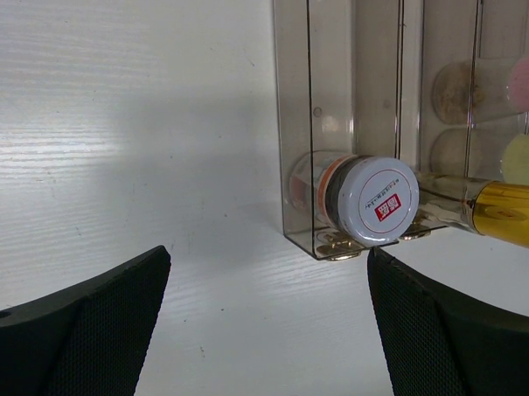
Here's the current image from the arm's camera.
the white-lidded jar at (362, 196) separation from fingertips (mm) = 102
